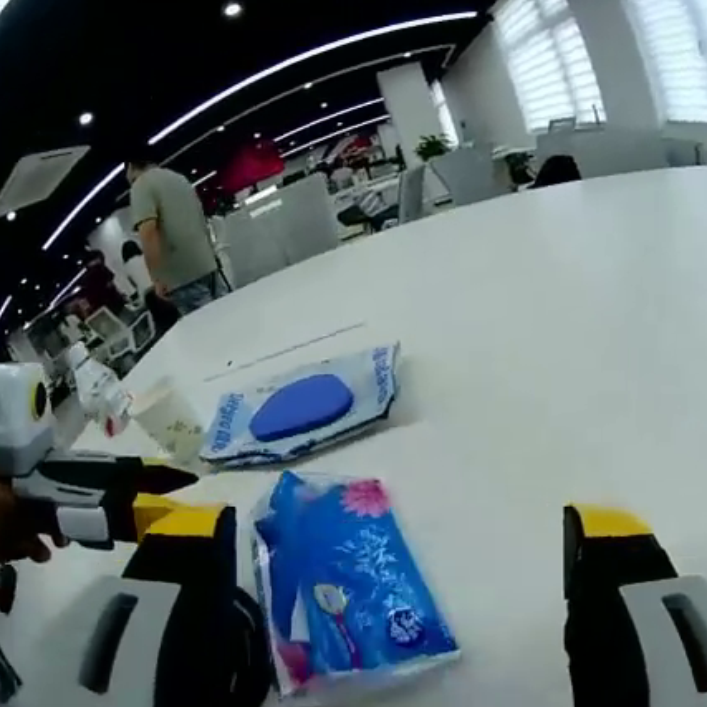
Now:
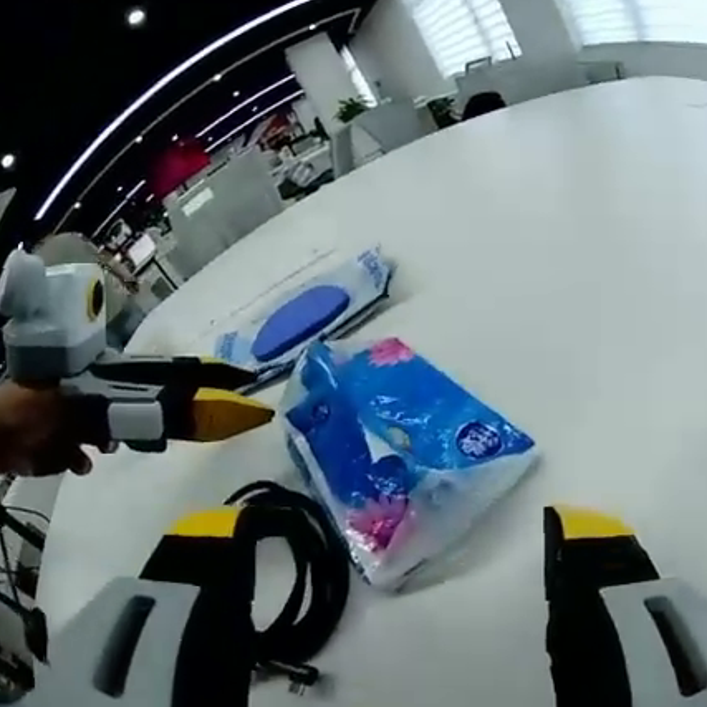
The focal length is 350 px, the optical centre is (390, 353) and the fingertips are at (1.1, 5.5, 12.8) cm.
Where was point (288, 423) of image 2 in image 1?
[255, 529]
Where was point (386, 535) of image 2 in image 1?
[304, 676]
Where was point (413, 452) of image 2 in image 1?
[343, 622]
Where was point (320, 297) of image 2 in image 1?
[326, 389]
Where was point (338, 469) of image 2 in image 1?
[281, 601]
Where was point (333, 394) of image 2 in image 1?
[292, 531]
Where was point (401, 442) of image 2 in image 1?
[336, 608]
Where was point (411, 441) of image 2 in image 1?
[346, 608]
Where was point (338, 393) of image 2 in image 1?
[297, 530]
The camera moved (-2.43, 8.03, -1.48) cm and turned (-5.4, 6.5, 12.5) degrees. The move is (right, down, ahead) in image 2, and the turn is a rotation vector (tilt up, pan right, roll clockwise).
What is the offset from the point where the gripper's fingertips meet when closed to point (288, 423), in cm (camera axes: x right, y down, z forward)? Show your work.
Same point in image 1: (255, 529)
Lens distortion: too large to triangulate
Depth ≈ 22.4 cm
Right of the camera ≈ -6.8 cm
Down from the camera ≈ 4.7 cm
Offset = (right, down, depth) - fingertips = (-6.8, 4.7, 22.4) - (1.1, 5.5, 12.8) = (-7.9, -0.8, 9.6) cm
If I closed now, would that point be between the fingertips? no
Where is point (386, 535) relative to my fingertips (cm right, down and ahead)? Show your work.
Same point in image 1: (304, 676)
Lens distortion: too large to triangulate
Depth ≈ 14.8 cm
Right of the camera ≈ -0.2 cm
Down from the camera ≈ 8.5 cm
Offset = (right, down, depth) - fingertips = (-0.2, 8.5, 14.8) - (1.1, 5.5, 12.8) = (-1.3, 3.0, 2.0) cm
If I closed now, would that point be between the fingertips? no
